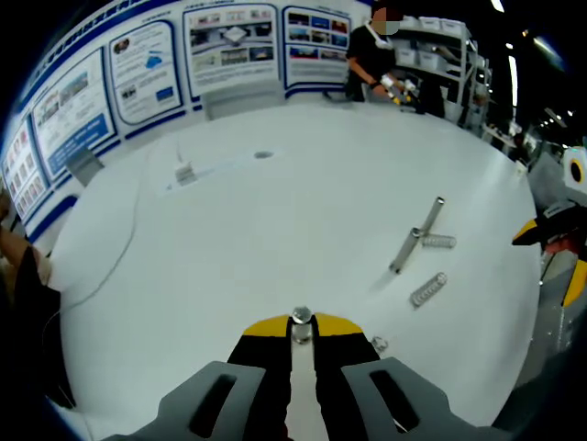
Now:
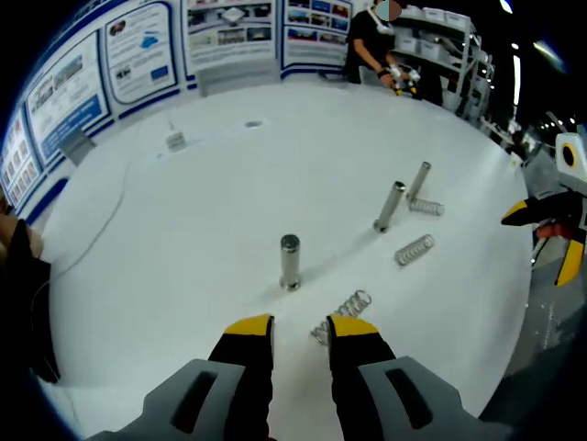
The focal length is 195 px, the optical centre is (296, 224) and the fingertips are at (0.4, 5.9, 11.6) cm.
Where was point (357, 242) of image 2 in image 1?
[373, 286]
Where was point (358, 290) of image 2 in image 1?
[375, 337]
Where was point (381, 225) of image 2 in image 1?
[396, 267]
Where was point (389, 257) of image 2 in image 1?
[404, 299]
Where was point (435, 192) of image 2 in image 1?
[445, 220]
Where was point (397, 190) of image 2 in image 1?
[414, 237]
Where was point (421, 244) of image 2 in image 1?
[435, 283]
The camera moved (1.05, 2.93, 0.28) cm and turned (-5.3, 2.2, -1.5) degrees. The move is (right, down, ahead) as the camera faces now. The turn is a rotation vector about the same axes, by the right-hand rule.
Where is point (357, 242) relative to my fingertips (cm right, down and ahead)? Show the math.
Same point in image 1: (373, 286)
Lens distortion: too large to triangulate
Depth by eye ~ 18.2 cm
Right of the camera ~ 5.9 cm
Down from the camera ~ 1.7 cm
From the fingertips = (right, down, depth) - fingertips = (5.9, 1.7, 18.2) - (0.4, 5.9, 11.6) = (5.5, -4.2, 6.6) cm
Would the fingertips close on that exact spot? no
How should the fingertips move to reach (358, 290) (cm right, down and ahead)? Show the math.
Same point in image 1: (375, 337)
Lens distortion: too large to triangulate
Depth by eye ~ 14.2 cm
Right of the camera ~ 4.8 cm
Down from the camera ~ 5.2 cm
From the fingertips = (right, down, depth) - fingertips = (4.8, 5.2, 14.2) - (0.4, 5.9, 11.6) = (4.4, -0.7, 2.6) cm
Would the fingertips close on that exact spot? no
